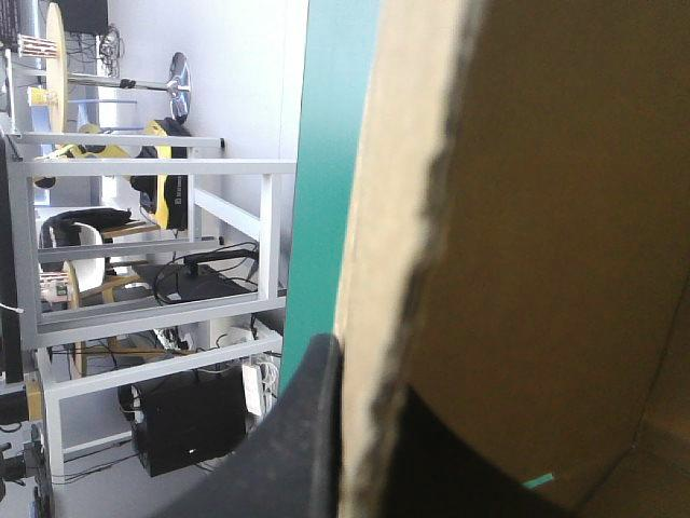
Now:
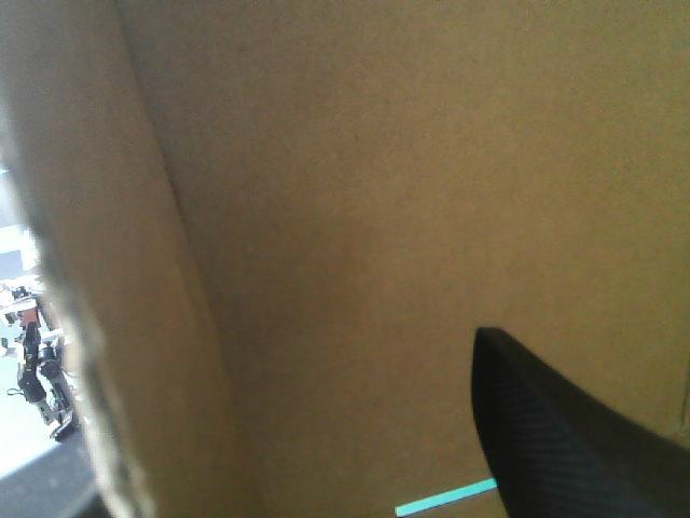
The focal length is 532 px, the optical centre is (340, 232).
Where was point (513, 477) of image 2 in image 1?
on the gripper
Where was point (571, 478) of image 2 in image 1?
on the gripper
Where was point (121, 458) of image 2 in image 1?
on the gripper
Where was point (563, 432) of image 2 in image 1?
on the gripper
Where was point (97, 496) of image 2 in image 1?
on the gripper
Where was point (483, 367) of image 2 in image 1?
on the gripper
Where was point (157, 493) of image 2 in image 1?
on the gripper
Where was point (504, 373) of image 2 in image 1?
on the gripper
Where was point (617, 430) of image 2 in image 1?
on the gripper
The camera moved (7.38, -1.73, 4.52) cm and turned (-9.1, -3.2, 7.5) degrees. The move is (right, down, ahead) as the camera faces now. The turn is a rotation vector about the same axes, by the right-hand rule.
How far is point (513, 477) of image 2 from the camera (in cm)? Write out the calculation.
Same point in image 1: it moves with the camera, so can't triangulate
Estimated depth ≈ 9.8 cm
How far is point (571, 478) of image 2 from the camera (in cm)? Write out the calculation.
Same point in image 1: it moves with the camera, so can't triangulate
Estimated depth ≈ 7.5 cm
